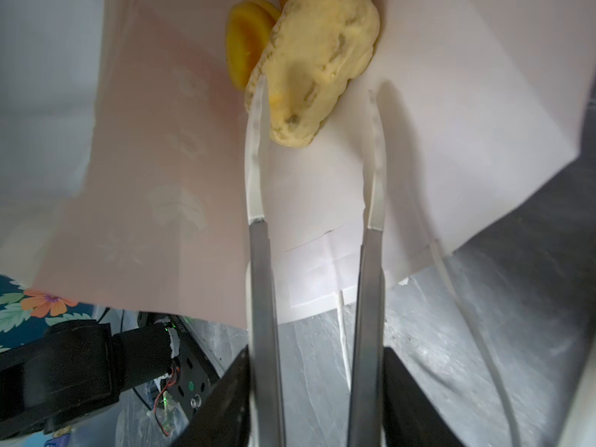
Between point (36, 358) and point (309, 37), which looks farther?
point (36, 358)

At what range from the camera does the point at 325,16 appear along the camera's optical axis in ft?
0.476

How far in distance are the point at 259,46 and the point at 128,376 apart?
344mm

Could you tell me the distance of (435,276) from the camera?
16.6cm

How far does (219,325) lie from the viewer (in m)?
0.315

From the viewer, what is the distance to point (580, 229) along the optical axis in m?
0.122

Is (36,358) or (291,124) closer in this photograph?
(291,124)

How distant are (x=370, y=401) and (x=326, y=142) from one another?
0.548 ft

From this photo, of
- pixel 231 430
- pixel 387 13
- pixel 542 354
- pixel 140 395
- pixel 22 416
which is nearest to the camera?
pixel 231 430

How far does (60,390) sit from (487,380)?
0.346 m

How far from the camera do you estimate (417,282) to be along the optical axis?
6.81 inches

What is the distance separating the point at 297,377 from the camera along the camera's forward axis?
238 mm

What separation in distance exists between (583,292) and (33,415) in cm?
40.7

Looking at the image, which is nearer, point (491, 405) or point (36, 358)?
point (491, 405)

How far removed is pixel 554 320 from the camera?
0.128 m

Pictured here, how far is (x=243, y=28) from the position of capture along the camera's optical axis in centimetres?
18.2

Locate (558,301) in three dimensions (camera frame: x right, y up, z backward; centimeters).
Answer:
(13.9, -3.9, -12.7)

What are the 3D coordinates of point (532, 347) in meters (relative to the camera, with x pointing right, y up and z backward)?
(0.129, -0.064, -0.134)

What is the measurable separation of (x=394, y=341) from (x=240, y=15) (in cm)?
24.5

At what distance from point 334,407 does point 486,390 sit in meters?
0.115

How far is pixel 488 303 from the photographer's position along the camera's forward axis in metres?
0.147

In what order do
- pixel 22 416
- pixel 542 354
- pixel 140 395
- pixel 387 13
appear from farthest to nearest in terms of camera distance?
pixel 140 395
pixel 22 416
pixel 387 13
pixel 542 354

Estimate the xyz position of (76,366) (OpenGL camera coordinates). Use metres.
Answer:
(-0.210, -0.127, -0.264)
